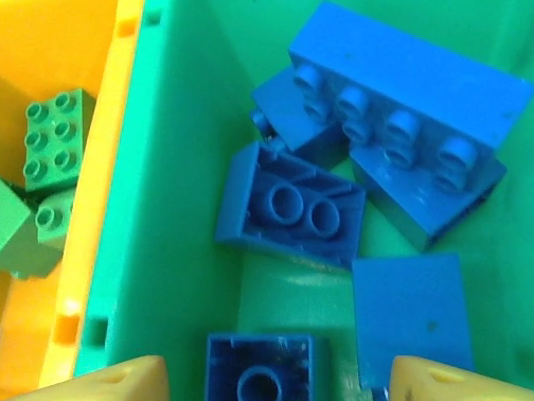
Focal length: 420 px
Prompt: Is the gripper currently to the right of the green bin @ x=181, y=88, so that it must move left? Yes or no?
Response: Yes

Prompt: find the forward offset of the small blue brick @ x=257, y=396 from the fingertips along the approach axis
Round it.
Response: ~2cm

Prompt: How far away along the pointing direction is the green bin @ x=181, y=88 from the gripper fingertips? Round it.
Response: ~6cm

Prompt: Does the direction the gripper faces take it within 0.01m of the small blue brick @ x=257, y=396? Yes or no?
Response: No

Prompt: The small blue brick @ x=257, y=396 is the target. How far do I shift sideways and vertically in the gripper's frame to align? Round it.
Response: Left: 1cm, down: 3cm

